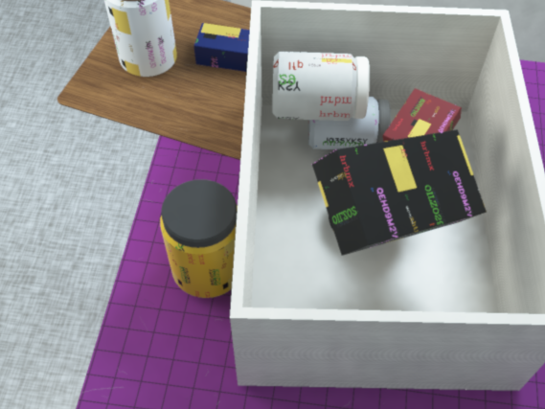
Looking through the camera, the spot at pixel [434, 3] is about 52in away.
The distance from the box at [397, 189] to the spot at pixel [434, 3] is 31in.
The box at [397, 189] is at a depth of 25in.
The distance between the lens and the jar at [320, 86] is 31in.
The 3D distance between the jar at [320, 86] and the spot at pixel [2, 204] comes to 45in.
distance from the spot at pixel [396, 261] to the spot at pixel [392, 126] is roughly 6in
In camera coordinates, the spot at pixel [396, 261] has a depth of 32in.
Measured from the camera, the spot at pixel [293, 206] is 34in away.
